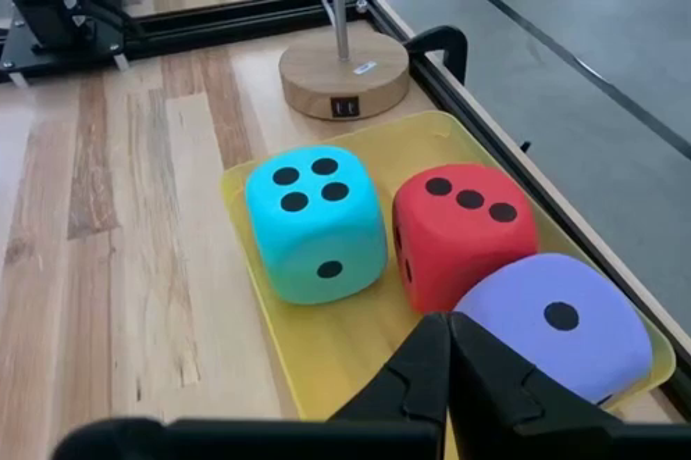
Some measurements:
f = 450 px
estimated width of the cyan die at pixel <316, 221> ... 8 centimetres
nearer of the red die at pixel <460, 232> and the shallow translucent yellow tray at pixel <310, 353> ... the red die
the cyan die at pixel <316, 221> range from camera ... 27 centimetres
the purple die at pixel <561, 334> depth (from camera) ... 22 centimetres
